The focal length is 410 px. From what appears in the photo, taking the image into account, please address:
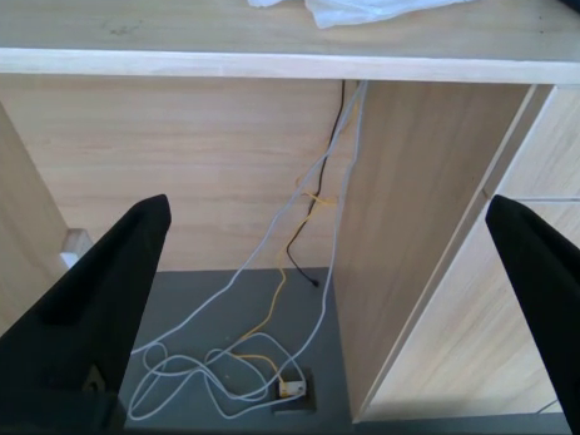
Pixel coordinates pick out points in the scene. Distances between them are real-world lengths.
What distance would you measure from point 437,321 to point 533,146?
32.4 centimetres

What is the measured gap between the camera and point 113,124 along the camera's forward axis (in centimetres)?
91.9

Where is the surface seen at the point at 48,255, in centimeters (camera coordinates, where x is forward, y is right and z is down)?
(103.3, -58.8, 9.2)

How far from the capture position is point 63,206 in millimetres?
1085

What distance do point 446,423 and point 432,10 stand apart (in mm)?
892

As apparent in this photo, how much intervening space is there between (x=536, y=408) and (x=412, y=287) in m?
0.598

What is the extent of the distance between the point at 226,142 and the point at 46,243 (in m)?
0.509

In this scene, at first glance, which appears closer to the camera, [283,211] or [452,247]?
[452,247]

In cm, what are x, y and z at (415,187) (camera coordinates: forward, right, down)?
(59.9, 18.4, -4.4)

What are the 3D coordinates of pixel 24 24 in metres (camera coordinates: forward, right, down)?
(0.308, -0.191, -0.140)

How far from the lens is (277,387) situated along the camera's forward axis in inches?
42.71

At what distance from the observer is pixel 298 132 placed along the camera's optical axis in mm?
939

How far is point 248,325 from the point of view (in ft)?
3.900

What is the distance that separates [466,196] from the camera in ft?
1.476

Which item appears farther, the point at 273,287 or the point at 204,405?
the point at 273,287

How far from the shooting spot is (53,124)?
91.1 centimetres

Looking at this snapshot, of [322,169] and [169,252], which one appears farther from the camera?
[169,252]

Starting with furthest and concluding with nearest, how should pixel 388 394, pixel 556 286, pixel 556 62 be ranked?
pixel 388 394, pixel 556 62, pixel 556 286

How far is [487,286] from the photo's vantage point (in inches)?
20.87

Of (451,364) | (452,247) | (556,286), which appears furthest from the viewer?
(451,364)

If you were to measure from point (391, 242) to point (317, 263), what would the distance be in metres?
0.597

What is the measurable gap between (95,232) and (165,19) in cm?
97.1

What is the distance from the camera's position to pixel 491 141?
1.309 ft
